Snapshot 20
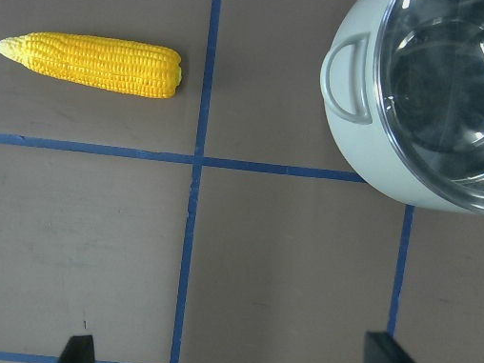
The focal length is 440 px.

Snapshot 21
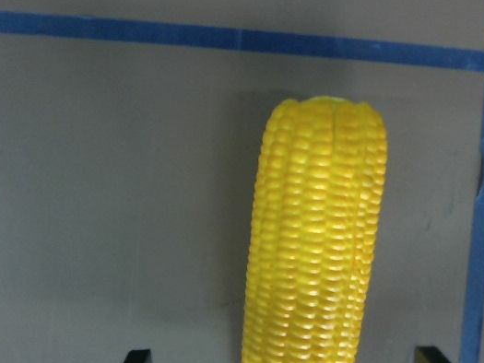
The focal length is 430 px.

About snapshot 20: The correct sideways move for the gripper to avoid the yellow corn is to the right.
